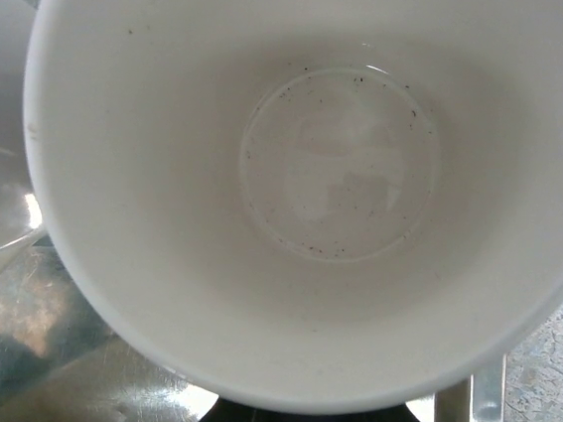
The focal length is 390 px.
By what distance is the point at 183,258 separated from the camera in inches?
3.16

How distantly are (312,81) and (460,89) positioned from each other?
5.3 cm

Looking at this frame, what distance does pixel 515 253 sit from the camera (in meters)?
0.065

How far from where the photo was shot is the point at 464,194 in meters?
0.102

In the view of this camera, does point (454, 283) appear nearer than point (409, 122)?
Yes

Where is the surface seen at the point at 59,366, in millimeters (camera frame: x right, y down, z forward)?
(-92, 65, 164)

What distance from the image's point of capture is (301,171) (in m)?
0.138

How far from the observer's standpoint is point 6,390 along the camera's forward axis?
0.169m

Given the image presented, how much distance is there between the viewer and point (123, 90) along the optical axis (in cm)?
7.7

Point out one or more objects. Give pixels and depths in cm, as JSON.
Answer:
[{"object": "white cup", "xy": [327, 169], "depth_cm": 13.7}]

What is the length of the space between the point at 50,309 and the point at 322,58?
0.147 meters

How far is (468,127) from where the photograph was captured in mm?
104

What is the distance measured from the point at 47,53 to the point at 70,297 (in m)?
0.127

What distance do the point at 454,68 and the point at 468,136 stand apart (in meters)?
0.019

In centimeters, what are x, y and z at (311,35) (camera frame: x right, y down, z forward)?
(0.9, -5.3, 11.7)

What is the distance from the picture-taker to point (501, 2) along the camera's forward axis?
73 millimetres

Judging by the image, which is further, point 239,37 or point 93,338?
point 93,338
